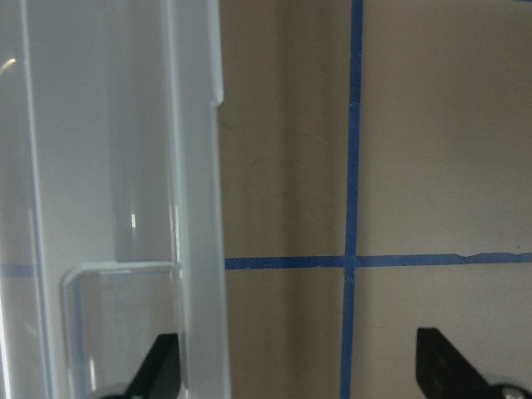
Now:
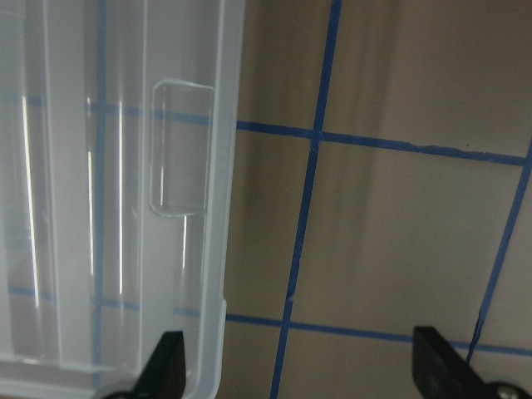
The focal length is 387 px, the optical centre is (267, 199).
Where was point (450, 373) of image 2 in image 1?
on the gripper
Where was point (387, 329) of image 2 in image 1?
out of view
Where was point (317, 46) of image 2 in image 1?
[338, 159]
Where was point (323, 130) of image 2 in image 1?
[357, 254]
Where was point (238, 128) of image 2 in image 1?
[253, 267]
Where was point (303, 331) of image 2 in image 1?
out of view
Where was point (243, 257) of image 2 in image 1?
out of view
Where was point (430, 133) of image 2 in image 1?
[476, 240]
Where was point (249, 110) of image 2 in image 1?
[265, 243]
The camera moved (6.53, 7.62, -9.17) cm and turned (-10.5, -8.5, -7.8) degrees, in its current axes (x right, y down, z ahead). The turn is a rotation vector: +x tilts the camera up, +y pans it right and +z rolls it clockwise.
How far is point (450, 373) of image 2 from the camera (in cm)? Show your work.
Same point in image 1: it moves with the camera, so can't triangulate
Depth by eye ≈ 11.5 cm
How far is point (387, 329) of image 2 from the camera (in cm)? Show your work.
Same point in image 1: out of view, so can't triangulate
Depth by eye ≈ 48.7 cm
